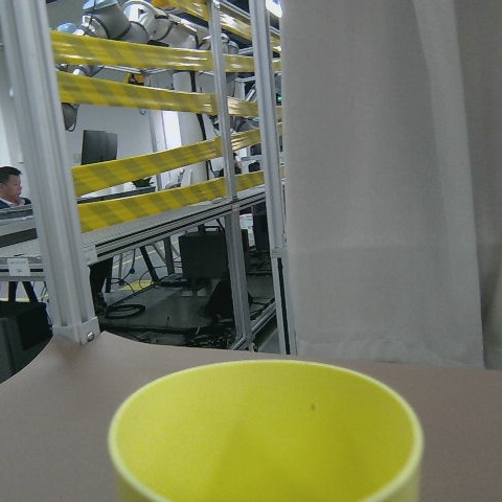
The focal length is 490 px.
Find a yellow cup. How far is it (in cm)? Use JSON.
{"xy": [254, 431], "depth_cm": 15.7}
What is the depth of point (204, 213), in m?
2.015
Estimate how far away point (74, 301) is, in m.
0.484
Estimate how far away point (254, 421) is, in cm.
15.7
